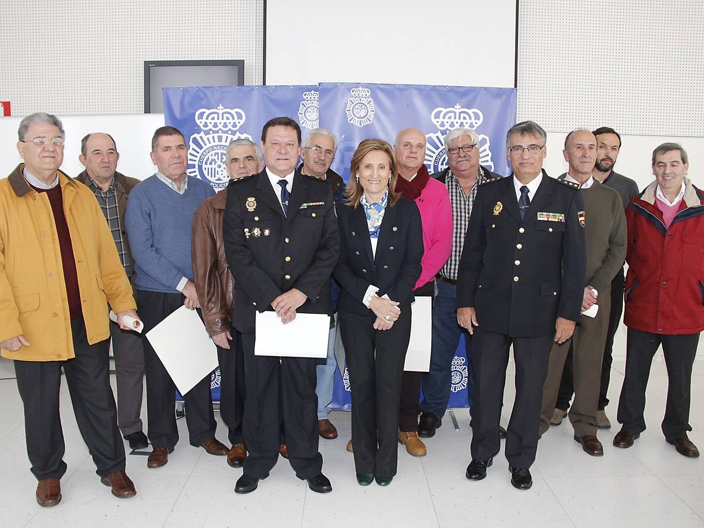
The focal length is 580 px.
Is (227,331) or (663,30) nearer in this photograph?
(227,331)

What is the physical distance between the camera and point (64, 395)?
14.1 ft

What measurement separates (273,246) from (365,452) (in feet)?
3.75

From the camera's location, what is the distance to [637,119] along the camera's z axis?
5322 millimetres

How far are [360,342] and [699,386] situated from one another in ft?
10.8

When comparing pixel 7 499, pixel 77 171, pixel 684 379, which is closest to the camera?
pixel 7 499

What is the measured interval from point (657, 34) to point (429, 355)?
4063mm

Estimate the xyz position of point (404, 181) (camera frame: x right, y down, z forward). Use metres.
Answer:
(0.30, -0.47, 3.29)

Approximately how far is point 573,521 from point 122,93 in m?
4.93

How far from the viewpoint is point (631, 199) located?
3.61 m

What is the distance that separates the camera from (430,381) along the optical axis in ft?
12.1

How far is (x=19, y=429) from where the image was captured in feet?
12.1

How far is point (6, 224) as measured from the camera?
97.9 inches

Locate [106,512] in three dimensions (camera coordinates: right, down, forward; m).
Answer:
(-1.16, 1.17, 2.71)

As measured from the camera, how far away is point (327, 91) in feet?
12.3

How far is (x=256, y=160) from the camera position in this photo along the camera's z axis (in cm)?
331

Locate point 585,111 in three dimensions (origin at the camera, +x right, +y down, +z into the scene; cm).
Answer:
(212, -139, 529)

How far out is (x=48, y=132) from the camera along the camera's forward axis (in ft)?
8.30

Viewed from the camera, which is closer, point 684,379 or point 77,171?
point 684,379

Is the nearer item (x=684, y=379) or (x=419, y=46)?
(x=684, y=379)

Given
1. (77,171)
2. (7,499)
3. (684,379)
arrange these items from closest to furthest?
(7,499) → (684,379) → (77,171)

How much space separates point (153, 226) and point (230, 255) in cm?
65

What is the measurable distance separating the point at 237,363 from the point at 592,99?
4060mm
